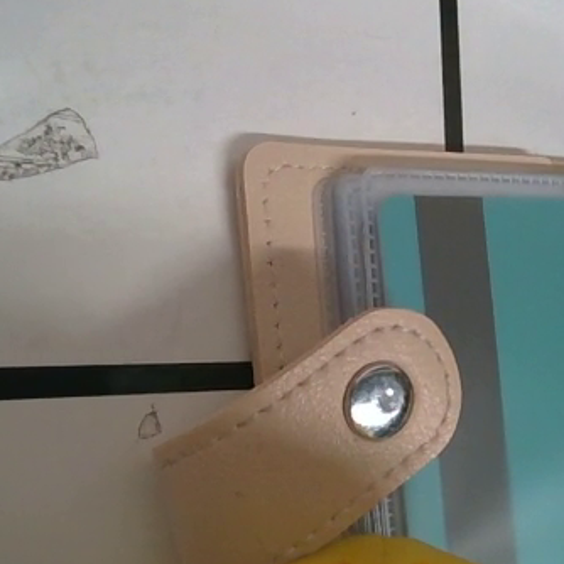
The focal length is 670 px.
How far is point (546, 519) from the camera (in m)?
0.106
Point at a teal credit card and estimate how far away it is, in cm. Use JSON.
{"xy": [561, 374], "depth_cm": 11.0}
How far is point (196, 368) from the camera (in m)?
0.092
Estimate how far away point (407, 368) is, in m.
0.086
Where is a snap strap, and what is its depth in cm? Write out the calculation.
Location: (341, 424)
Edge pixels: (175, 539), (453, 357)
Span in pixels = sqrt((453 - 175)^2 + (539 - 357)^2) = 332 px
Actual span ≈ 4.3 cm
Depth = focal length * actual span / span in pixels = 670 * 4.3 / 332 = 8.7 cm
